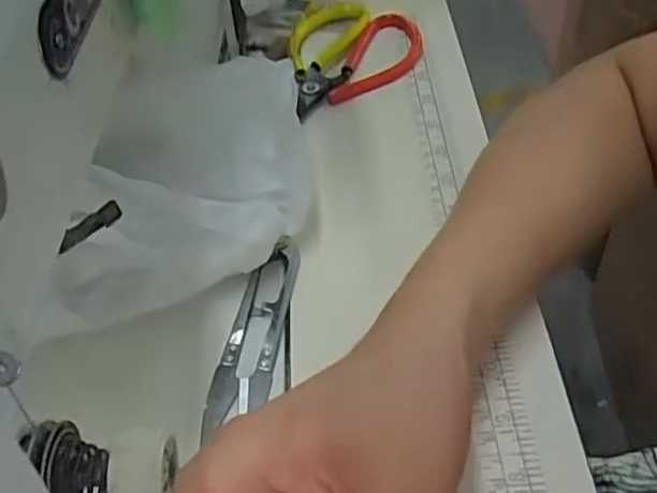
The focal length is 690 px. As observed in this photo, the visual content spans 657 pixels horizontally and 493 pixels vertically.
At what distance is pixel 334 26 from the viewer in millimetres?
462

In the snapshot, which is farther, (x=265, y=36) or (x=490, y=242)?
(x=265, y=36)

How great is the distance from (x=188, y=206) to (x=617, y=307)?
0.683 metres

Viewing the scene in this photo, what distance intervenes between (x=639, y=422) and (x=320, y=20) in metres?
0.696

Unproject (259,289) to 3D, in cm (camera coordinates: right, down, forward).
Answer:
(-3.4, 2.1, 33.9)

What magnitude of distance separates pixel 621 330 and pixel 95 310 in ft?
2.359

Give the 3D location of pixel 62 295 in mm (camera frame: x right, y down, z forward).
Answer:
(-122, 22, 317)

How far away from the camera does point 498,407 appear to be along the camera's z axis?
11.69 inches

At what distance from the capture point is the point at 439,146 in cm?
40.8

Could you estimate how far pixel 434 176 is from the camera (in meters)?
0.392

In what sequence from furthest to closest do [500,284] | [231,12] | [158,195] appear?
1. [231,12]
2. [158,195]
3. [500,284]

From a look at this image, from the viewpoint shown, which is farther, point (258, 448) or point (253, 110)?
point (253, 110)

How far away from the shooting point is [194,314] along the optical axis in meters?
0.333

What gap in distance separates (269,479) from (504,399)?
0.139 metres

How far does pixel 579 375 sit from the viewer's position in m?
1.048

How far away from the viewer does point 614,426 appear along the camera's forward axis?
3.607 feet

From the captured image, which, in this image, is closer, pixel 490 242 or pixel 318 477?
pixel 318 477

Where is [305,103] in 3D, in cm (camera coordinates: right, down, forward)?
(-1.4, -8.9, 42.9)

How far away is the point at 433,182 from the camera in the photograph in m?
0.388

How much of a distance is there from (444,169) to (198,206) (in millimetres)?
154

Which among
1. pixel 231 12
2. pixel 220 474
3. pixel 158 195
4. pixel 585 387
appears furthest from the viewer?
pixel 585 387

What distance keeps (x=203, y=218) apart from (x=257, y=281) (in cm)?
4.6

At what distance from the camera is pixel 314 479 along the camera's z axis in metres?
0.199
